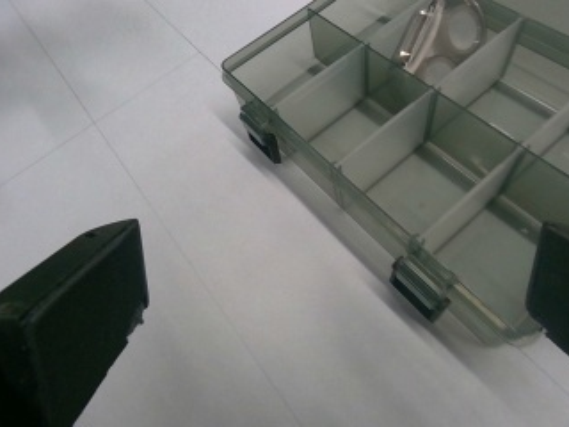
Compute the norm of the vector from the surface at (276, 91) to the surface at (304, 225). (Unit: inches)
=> 3.9
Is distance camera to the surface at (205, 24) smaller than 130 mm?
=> No
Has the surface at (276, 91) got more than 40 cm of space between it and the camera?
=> No
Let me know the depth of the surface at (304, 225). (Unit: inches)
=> 8.2
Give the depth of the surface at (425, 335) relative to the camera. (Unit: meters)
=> 0.171
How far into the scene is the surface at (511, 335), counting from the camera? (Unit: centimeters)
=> 12.9
